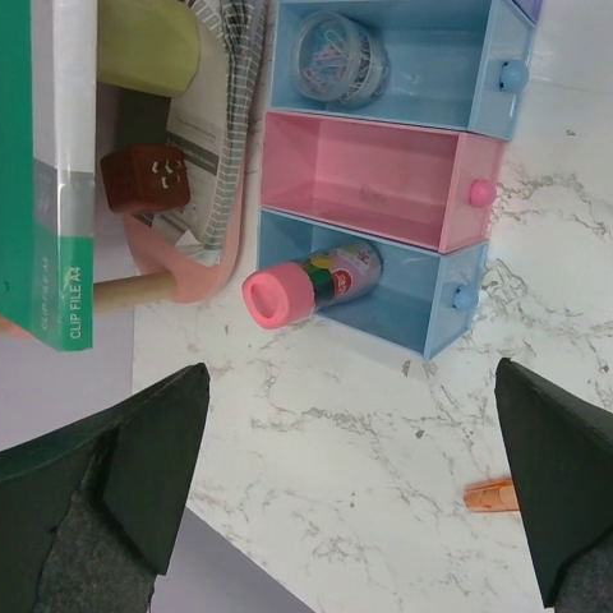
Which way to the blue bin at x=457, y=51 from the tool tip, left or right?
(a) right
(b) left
a
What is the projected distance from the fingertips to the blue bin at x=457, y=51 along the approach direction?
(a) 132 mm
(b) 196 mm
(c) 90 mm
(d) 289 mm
d
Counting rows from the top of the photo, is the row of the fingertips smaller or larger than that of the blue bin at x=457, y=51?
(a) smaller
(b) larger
b
